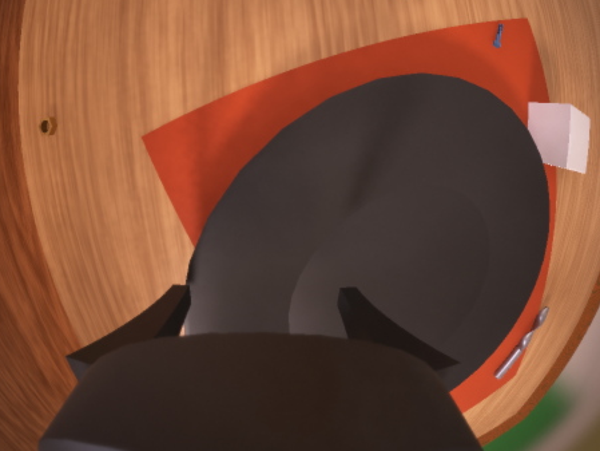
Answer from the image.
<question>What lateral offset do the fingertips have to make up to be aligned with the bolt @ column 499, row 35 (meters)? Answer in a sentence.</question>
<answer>The lateral move that lines the hand up with the bolt @ column 499, row 35 is 0.145 meters right.</answer>
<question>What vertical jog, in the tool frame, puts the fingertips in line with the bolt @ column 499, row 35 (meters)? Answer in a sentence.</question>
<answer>In the wrist view, the vertical jog that puts the tool tip in line with the bolt @ column 499, row 35 is 0.139 meters up.</answer>
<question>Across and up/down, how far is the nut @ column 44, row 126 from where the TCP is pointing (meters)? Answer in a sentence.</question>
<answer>To face the nut @ column 44, row 126 head-on, the hand should translate 0.119 meters left and 0.077 meters up.</answer>
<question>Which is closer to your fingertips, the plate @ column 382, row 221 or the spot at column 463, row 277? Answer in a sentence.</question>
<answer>Between the plate @ column 382, row 221 and the spot at column 463, row 277, my fingertips are closest to the plate @ column 382, row 221.</answer>
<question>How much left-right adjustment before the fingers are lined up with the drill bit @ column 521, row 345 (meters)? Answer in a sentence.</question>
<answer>In the left-right direction, the drill bit @ column 521, row 345 is displaced from the claw by 0.287 meters right.</answer>
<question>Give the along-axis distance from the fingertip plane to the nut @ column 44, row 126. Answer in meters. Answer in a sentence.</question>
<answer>Moving straight along its axis, the tool tip reaches the level of the nut @ column 44, row 126 after 0.019 meters.</answer>
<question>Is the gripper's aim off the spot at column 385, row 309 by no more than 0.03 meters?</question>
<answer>No.</answer>
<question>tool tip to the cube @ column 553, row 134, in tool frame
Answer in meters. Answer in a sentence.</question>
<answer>The fingertips will meet the cube @ column 553, row 134 after a gripper-frame move of 0.180 meters right, 0.081 meters up and 0.009 meters forward.</answer>
